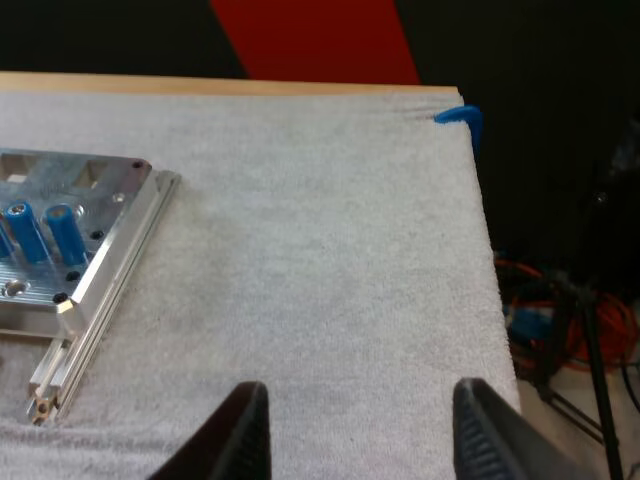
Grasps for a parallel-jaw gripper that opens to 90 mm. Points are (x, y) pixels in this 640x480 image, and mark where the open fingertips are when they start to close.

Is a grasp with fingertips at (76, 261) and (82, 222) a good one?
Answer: Yes

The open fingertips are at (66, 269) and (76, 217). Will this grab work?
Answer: Yes

